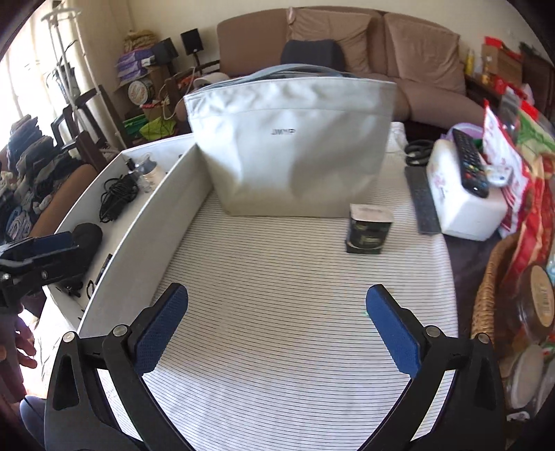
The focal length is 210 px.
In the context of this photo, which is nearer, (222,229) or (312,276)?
(312,276)

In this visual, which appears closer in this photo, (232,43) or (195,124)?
(195,124)

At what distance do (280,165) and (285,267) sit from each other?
13.9 centimetres

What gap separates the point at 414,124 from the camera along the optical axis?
2.535ft

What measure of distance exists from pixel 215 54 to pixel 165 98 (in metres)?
0.635

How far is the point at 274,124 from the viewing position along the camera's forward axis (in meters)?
0.254

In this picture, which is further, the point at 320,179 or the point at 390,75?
the point at 390,75

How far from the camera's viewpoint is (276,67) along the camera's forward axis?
24.0 cm

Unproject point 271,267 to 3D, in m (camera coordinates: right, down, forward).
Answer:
(-0.007, 0.061, 0.295)

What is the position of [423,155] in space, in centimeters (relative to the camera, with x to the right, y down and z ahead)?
(32.7, -15.1, 37.6)

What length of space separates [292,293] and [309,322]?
4.5 cm

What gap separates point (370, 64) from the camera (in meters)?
0.980

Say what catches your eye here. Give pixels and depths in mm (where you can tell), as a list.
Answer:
- remote (470, 163)
- cloth (278, 278): 283 mm
- dark box (369, 229): 240 mm
- white pack (461, 205)
- bag (295, 146): 261 mm
- white box (146, 226): 251 mm

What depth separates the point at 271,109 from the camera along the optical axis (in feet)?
0.813

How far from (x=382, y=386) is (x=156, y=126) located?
163.6 cm

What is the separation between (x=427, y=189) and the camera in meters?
0.326

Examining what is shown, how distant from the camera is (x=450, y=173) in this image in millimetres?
243

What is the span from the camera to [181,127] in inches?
46.09
